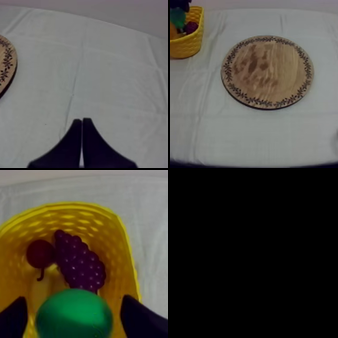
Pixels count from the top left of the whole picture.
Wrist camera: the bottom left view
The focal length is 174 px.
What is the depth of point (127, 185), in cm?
36.2
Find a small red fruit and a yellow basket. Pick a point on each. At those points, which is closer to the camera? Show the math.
Small red fruit: pixel (39, 254), depth ≈ 30.4 cm
Yellow basket: pixel (126, 259), depth ≈ 22.8 cm
Compare the depths: 22.8 < 30.4
Closer to the camera: yellow basket
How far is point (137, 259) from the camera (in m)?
0.33
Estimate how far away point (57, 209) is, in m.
0.26
